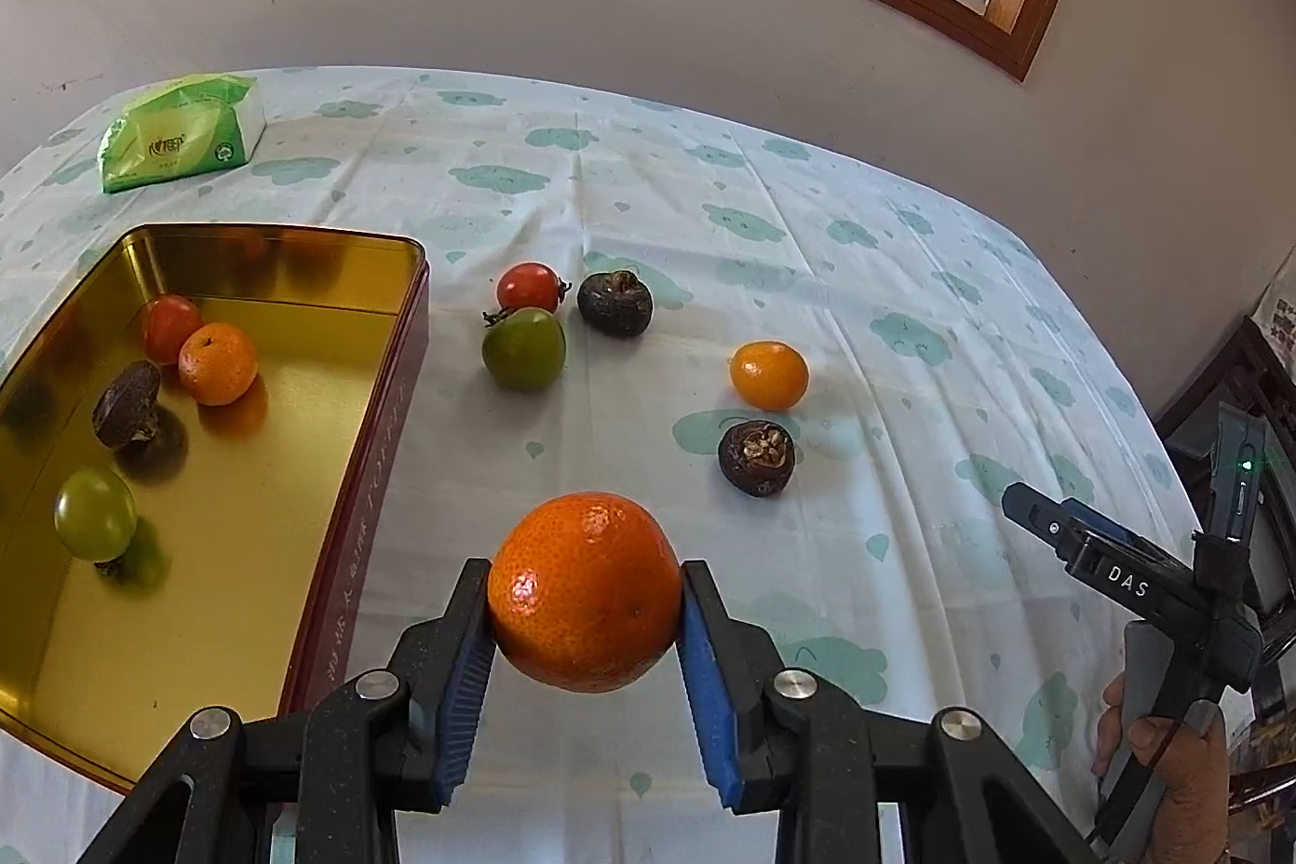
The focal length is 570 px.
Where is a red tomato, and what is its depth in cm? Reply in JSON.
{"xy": [529, 287], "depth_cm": 27.4}
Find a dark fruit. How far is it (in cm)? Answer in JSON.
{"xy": [127, 405], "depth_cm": 17.9}
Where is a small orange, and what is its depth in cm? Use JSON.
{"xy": [769, 375], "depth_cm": 26.4}
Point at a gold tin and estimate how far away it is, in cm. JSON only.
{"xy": [238, 617], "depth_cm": 16.8}
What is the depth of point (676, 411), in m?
0.27
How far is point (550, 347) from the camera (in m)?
0.24
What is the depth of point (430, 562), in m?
0.20
